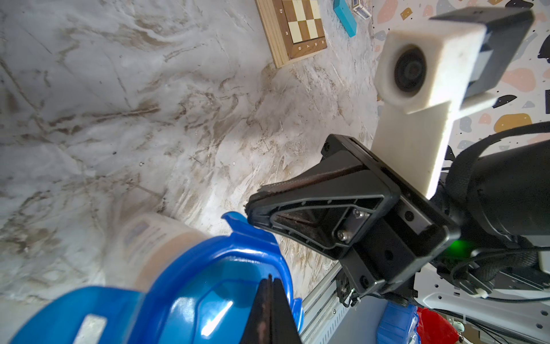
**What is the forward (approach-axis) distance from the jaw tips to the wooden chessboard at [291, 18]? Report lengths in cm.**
28.2 cm

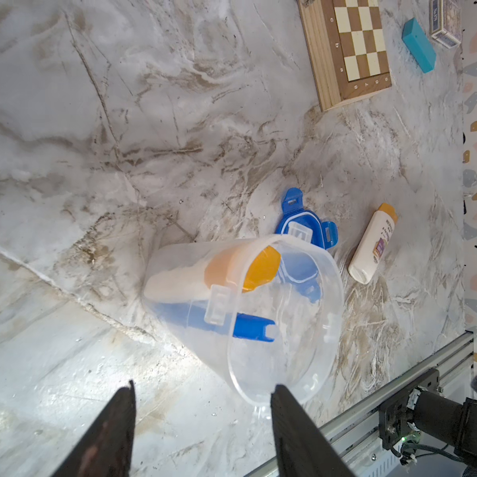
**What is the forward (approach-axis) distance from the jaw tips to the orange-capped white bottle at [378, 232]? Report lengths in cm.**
29.1 cm

